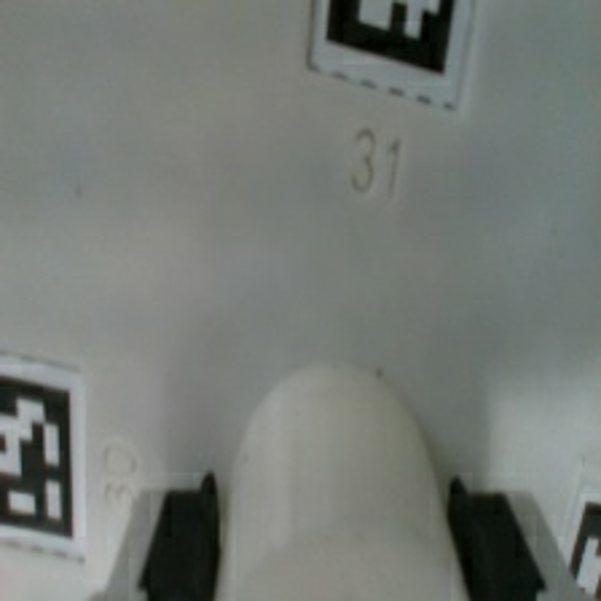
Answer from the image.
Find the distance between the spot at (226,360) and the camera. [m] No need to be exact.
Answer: 0.08 m
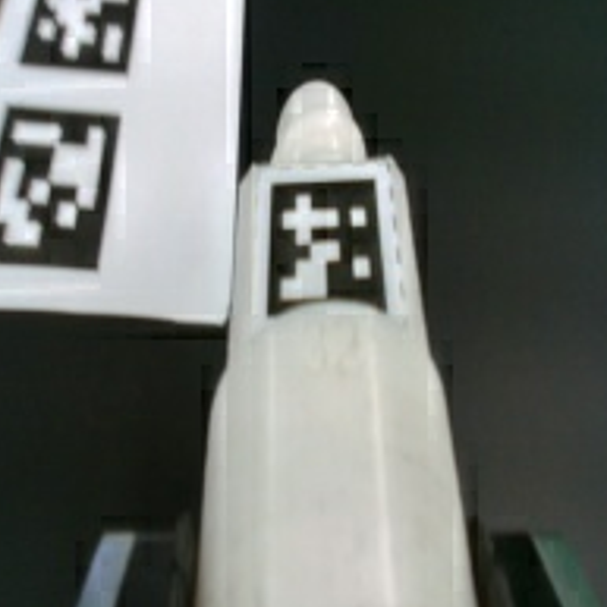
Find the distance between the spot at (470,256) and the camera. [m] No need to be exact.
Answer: 0.20 m
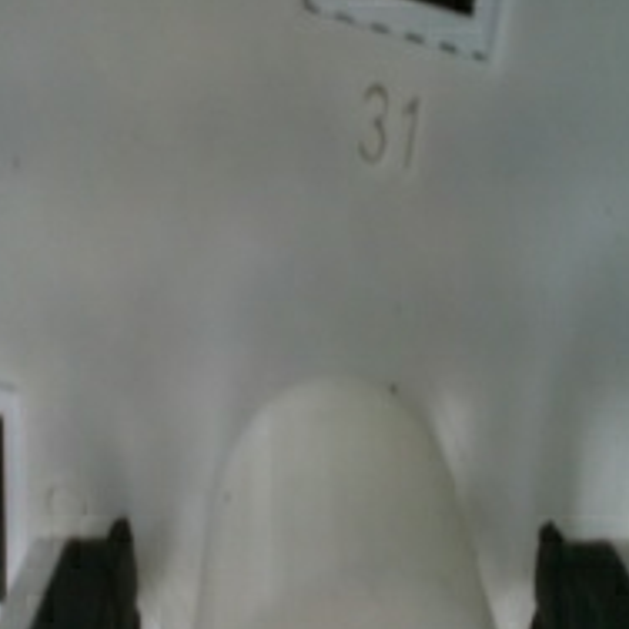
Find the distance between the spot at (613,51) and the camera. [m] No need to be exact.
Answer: 0.08 m
